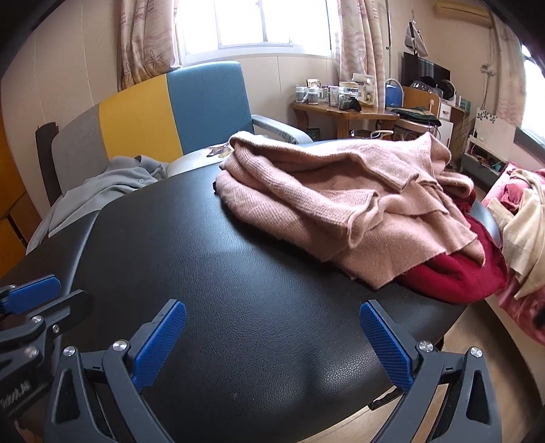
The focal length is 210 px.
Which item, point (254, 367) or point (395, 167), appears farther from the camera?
point (395, 167)

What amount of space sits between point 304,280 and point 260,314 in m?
0.064

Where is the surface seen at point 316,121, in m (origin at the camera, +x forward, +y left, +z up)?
(1.307, -0.324, 0.814)

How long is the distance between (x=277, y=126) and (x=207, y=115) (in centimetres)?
38.2

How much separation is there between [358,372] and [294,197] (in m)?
0.197

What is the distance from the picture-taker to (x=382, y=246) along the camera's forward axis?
200 mm

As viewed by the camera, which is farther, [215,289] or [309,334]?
[215,289]

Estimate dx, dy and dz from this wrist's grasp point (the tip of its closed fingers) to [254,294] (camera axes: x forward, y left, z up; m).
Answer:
(0.100, 0.019, -0.030)

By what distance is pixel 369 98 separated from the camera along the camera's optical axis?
1.084m

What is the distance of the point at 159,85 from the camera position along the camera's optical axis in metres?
0.705

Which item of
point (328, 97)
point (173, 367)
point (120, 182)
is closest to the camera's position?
point (173, 367)

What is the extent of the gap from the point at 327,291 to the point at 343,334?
0.053m

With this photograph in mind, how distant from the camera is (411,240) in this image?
0.187m

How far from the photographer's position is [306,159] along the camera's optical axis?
0.284 meters

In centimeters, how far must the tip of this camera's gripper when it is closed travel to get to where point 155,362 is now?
8.2

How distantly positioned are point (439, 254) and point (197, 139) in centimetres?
103.4

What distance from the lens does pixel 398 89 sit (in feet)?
4.098

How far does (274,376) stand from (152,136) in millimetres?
1043

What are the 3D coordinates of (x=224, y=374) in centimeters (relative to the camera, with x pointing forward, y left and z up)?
(16.4, 4.4, -13.2)

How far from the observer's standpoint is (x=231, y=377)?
161 mm

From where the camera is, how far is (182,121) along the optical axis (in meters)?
0.832

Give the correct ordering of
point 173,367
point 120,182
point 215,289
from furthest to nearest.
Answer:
point 120,182, point 215,289, point 173,367

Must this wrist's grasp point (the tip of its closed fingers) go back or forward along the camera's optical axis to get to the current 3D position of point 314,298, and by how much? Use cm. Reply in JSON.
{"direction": "forward", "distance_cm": 8.7}

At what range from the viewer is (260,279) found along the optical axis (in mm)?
243

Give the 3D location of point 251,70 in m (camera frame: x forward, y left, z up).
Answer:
(1.051, 0.128, 1.077)

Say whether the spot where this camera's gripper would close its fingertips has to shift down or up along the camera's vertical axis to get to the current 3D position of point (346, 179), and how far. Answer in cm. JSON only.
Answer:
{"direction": "up", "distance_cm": 11.2}

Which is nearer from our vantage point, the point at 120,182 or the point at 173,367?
the point at 173,367
